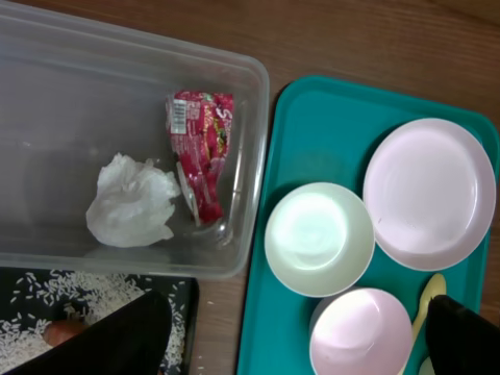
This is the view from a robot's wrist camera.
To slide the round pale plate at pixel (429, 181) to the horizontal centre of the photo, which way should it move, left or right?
Left.
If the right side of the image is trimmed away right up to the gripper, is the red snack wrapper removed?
No.
